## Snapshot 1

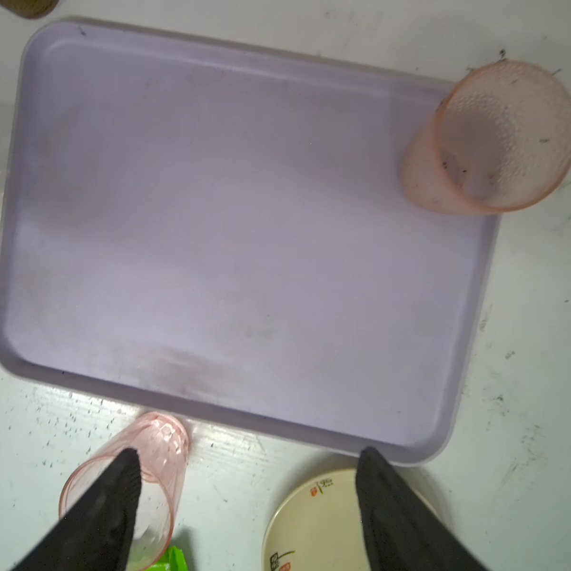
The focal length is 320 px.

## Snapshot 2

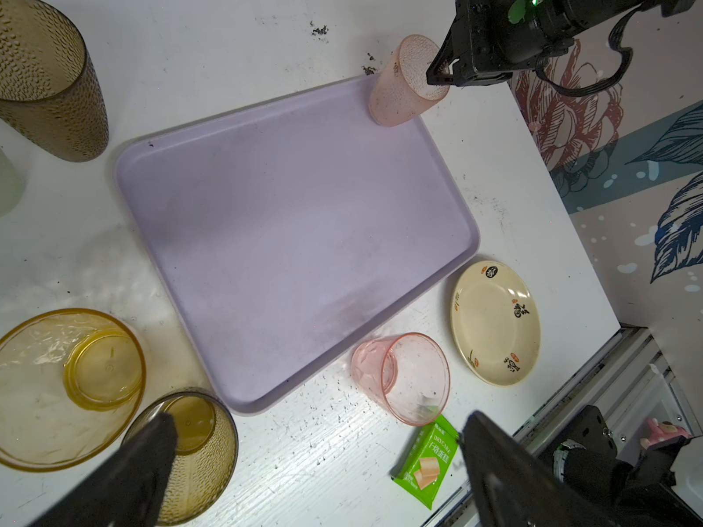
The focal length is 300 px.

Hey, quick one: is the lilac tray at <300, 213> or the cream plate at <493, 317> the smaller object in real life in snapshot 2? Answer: cream plate
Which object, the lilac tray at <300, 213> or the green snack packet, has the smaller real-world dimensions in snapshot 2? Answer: green snack packet
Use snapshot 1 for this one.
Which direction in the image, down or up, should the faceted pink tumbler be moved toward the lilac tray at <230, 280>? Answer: up
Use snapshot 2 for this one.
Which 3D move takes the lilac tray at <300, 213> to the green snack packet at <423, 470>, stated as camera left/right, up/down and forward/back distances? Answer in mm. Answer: right 132, down 259, back 25
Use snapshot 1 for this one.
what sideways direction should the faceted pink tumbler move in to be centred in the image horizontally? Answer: right
